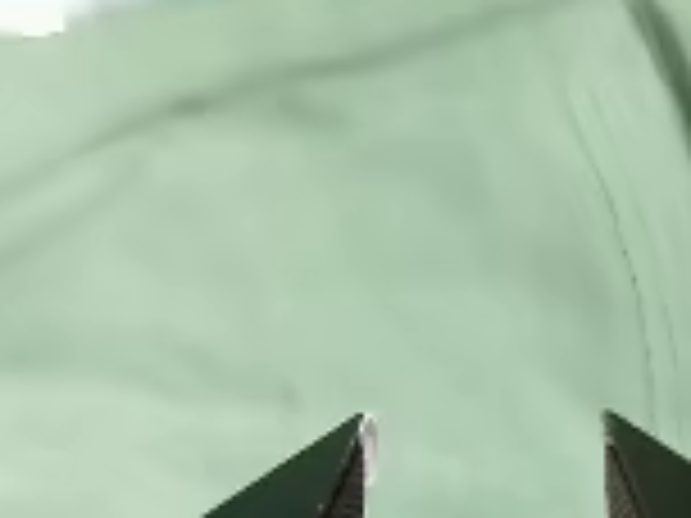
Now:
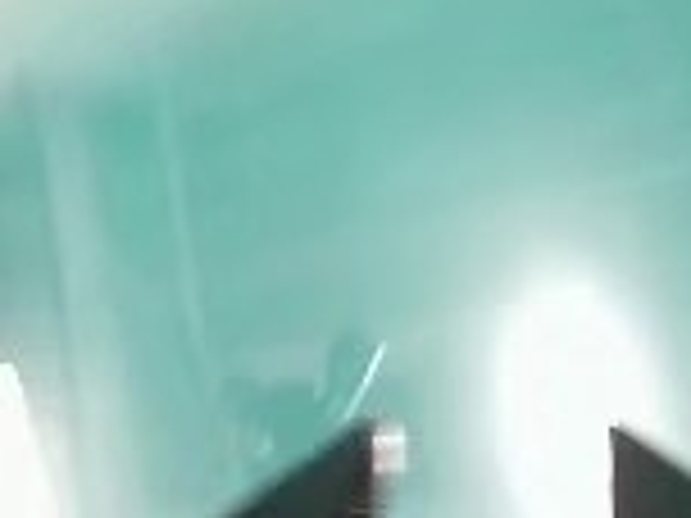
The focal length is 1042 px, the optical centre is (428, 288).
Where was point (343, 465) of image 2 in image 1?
on the gripper
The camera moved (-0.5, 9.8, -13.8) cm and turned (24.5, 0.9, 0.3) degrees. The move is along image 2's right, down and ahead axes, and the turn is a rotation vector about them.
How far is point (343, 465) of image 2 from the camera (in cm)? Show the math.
Match in image 1: it moves with the camera, so can't triangulate
Depth ≈ 14.7 cm
